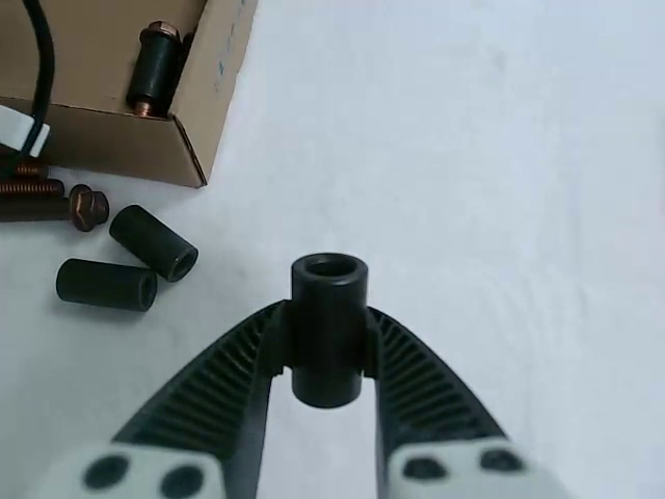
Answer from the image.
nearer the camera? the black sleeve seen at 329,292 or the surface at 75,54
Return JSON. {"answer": "black sleeve seen at 329,292"}
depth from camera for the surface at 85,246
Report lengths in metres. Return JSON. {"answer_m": 0.208}
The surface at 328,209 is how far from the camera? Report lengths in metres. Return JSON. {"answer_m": 0.220}
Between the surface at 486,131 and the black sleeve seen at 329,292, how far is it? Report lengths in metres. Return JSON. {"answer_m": 0.162}
